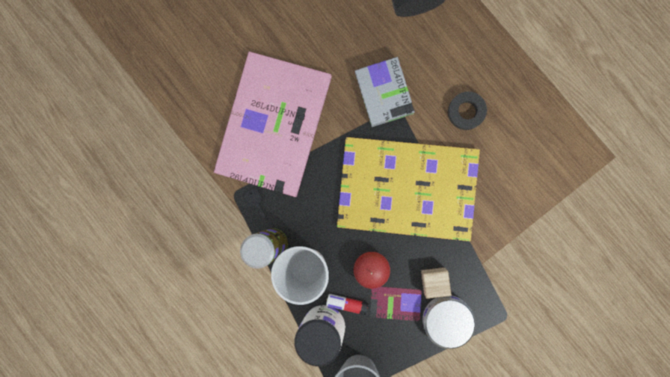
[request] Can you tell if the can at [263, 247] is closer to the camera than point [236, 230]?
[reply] Yep.
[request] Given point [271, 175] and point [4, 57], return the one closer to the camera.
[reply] Point [271, 175].
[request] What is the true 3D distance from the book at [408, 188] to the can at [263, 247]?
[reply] Roughly 27.2 centimeters.
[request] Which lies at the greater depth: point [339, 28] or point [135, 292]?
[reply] Point [135, 292].
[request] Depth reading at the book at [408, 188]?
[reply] Roughly 90.1 centimeters.
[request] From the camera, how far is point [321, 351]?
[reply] Roughly 81.4 centimeters.
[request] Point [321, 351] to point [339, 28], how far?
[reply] Roughly 55.0 centimeters.
